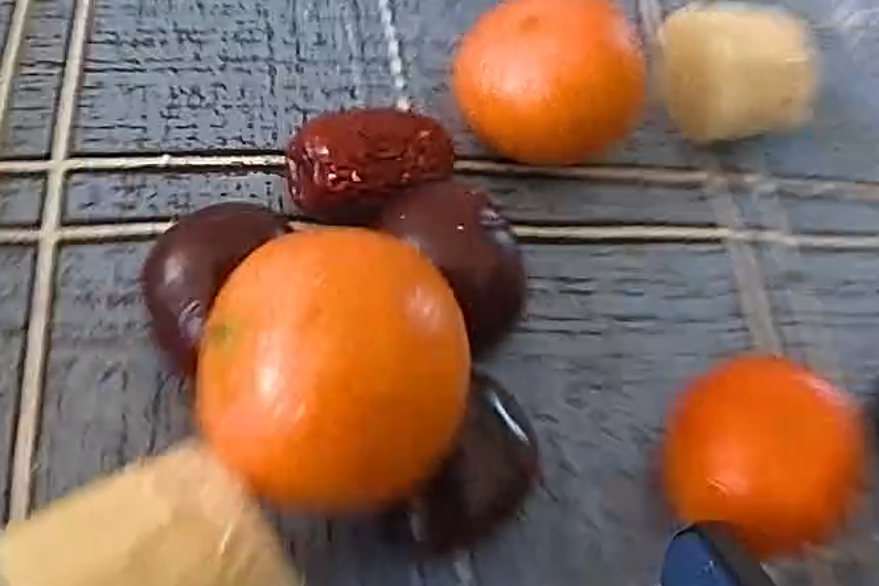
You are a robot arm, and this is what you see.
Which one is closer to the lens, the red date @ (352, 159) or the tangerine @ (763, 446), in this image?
the tangerine
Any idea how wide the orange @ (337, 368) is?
approx. 0.032m
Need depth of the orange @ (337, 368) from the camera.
approx. 0.088m
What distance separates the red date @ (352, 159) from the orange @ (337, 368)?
approx. 0.060m
